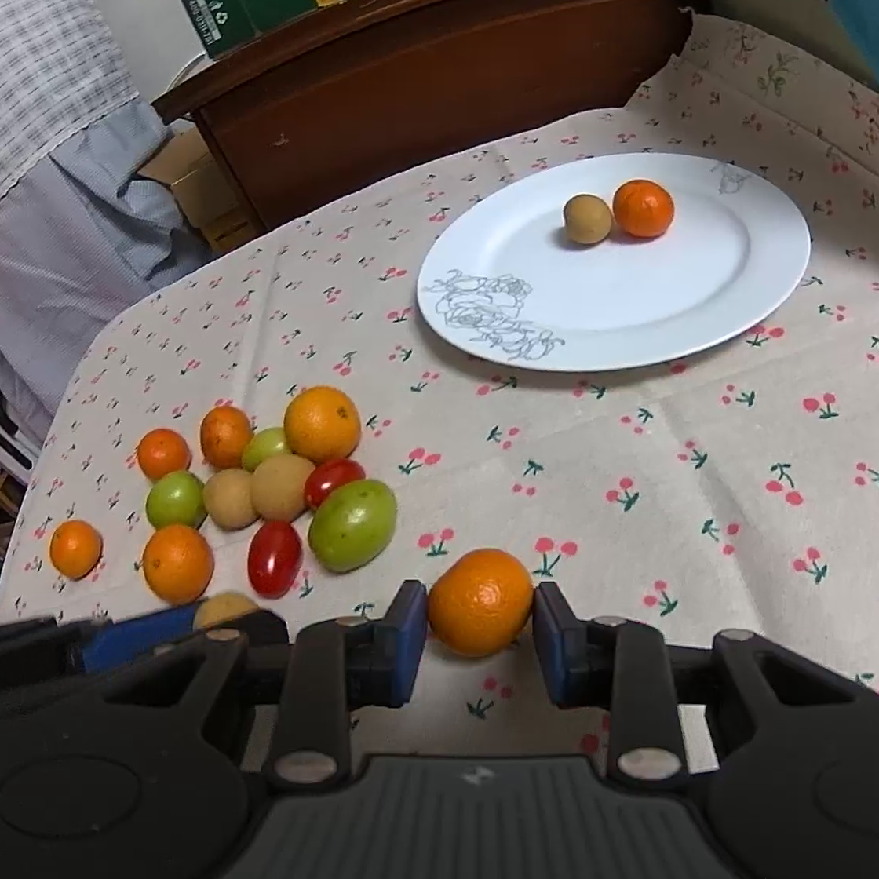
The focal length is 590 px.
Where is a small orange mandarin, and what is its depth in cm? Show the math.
Position in the image: (480, 602)
Edges: (445, 647), (518, 560)
Size in the image = √((518 − 445)² + (647 − 560)²) = 114 px
True size ≈ 2.8 cm
Distance = focal length × true size ÷ size in the image = 590 × 2.8 ÷ 114 = 14.5 cm
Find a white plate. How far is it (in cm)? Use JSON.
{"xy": [758, 300], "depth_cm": 21.8}
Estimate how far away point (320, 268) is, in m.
0.383
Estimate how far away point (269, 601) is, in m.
0.215
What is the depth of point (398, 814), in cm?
4.9
